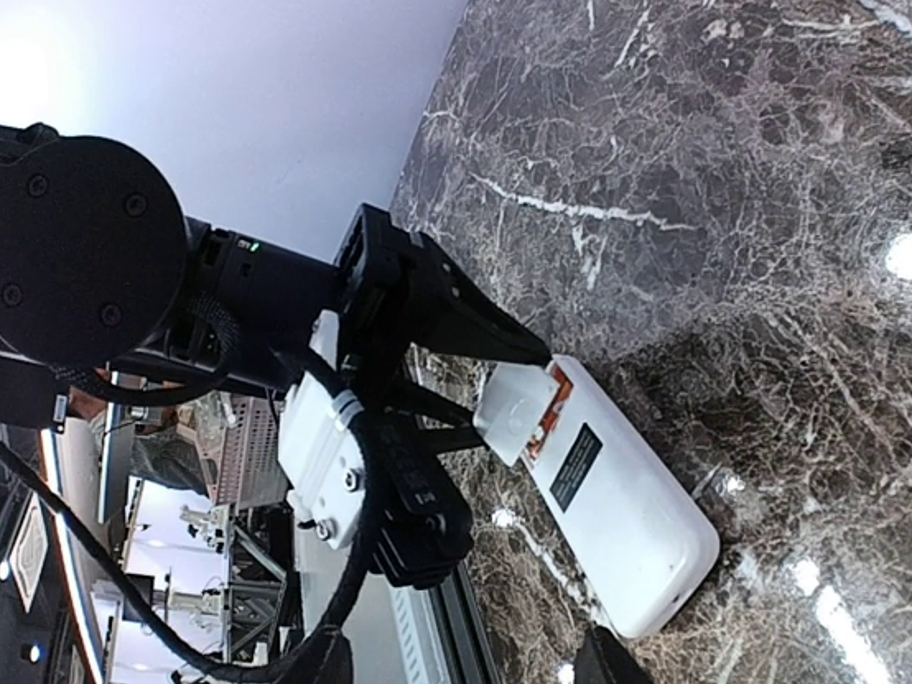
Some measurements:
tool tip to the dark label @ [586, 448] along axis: 0.129 meters
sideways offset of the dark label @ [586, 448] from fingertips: right by 0.050 meters
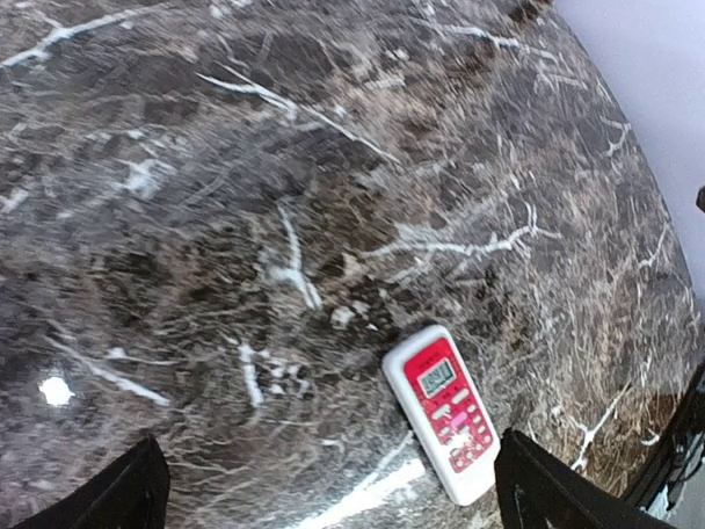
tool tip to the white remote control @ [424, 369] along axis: 0.134 meters
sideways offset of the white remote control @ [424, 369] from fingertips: right by 0.063 meters
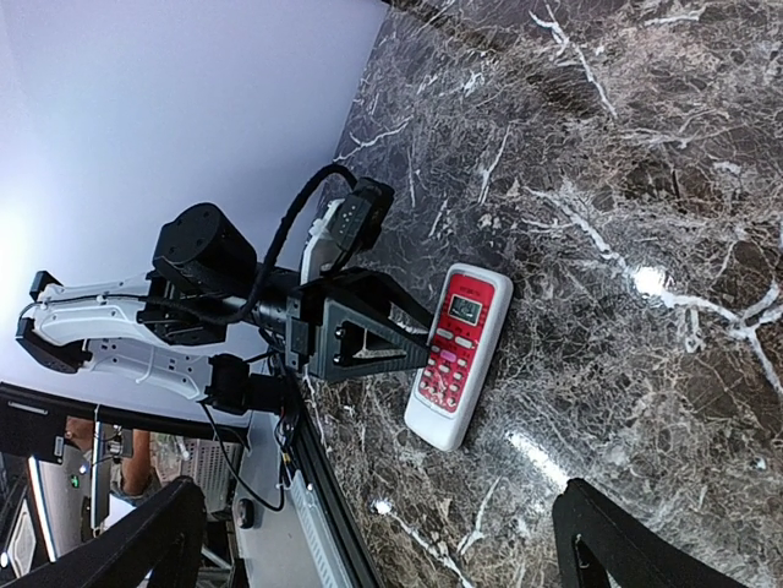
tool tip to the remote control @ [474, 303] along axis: 0.195 meters
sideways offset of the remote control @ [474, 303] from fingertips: right by 0.064 meters
